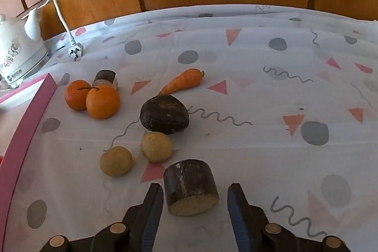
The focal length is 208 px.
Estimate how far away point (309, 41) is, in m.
0.266
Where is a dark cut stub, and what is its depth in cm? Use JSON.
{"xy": [191, 191], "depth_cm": 12.1}
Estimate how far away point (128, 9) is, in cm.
41.1
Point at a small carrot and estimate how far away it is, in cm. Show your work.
Location: (184, 80)
Opposite edges: (162, 88), (204, 73)
Apparent span = sqrt((204 - 162)^2 + (88 - 73)^2) = 45 px
Actual span: about 5.3 cm
Distance from the camera = focal length * actual span / apparent span = 208 * 5.3 / 45 = 24.5 cm
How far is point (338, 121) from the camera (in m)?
0.179
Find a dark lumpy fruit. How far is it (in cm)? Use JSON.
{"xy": [164, 114], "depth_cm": 18.2}
